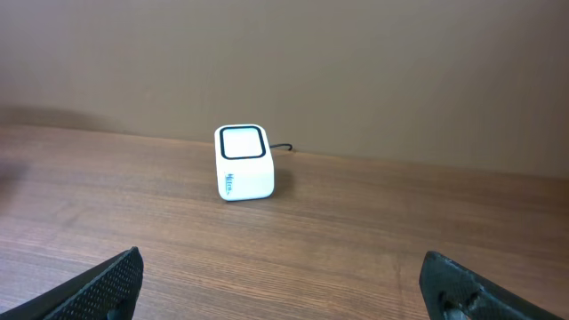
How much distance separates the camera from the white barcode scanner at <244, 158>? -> 47 cm.
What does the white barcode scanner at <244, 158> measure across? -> 9 cm.
